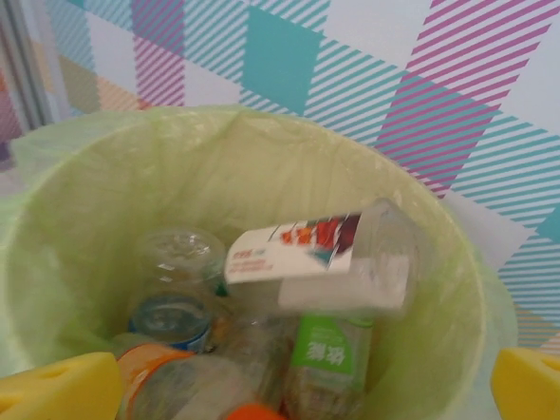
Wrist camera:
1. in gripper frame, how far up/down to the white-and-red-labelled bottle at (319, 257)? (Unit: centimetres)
4.0 down
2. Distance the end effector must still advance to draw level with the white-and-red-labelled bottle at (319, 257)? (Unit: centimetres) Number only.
12.3
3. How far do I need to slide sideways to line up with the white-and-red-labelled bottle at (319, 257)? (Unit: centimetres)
1.0 to the right
